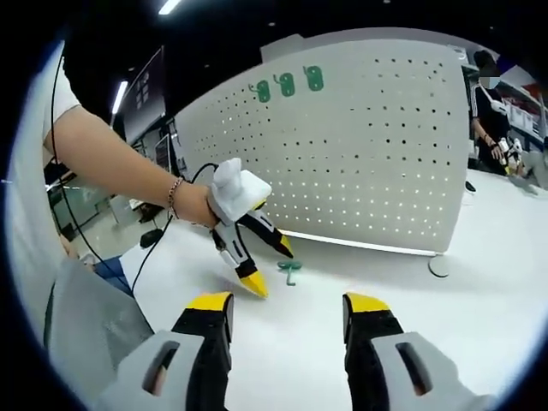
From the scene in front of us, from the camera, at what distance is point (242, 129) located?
35.3cm

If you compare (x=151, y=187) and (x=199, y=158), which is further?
(x=199, y=158)

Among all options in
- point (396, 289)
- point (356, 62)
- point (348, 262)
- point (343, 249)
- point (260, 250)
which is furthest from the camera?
point (260, 250)

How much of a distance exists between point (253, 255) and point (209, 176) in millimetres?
270

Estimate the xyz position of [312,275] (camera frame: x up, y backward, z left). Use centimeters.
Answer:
(-11.3, -29.9, -5.0)

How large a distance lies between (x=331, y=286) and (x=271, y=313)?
0.106m

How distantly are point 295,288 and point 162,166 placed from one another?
961 millimetres

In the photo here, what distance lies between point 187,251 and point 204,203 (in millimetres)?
251

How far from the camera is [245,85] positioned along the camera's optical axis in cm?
29.5

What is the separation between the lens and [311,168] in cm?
31.8

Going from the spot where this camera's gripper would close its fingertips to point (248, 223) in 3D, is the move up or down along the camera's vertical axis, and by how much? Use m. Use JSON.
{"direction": "up", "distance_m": 0.034}

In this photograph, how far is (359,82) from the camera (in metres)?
0.203

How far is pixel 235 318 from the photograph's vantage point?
235 mm

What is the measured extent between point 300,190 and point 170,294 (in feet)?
1.125

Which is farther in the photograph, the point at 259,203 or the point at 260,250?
the point at 260,250

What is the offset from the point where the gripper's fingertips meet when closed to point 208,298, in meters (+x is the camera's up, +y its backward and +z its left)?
(0.005, 0.039, 0.055)

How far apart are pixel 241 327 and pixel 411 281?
0.277 meters

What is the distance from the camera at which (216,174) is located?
219 mm

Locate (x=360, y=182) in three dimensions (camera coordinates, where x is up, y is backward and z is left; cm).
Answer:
(4.6, -28.3, -12.6)

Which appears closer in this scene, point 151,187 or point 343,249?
point 151,187

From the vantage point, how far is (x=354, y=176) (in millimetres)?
284

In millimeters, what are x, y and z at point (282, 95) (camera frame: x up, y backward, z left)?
(203, -274, 3)

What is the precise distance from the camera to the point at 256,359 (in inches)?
6.76

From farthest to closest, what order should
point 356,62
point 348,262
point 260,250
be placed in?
point 260,250 > point 348,262 > point 356,62

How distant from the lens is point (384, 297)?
0.220m

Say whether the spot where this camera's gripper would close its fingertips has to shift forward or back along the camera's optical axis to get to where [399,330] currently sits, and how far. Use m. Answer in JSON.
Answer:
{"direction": "back", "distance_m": 0.075}

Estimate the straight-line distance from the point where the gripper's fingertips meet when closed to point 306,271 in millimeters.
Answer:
192
